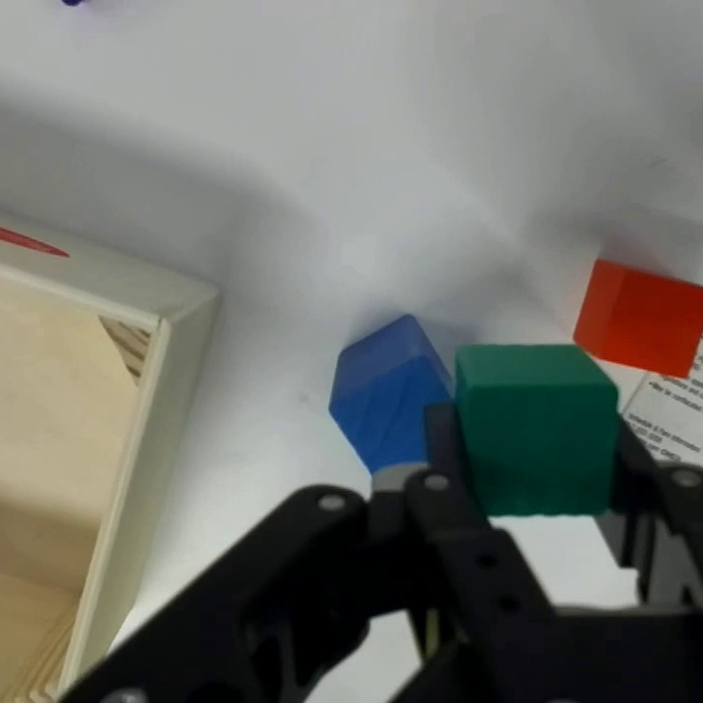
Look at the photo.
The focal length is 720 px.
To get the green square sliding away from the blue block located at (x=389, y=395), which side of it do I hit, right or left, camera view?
Left
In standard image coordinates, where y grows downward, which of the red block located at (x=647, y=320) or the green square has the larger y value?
The green square
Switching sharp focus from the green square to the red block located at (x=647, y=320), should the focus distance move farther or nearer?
Farther
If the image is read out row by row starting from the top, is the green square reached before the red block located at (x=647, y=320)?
No
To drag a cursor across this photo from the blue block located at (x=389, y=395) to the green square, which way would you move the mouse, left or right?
Right
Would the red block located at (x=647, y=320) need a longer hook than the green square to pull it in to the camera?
Yes
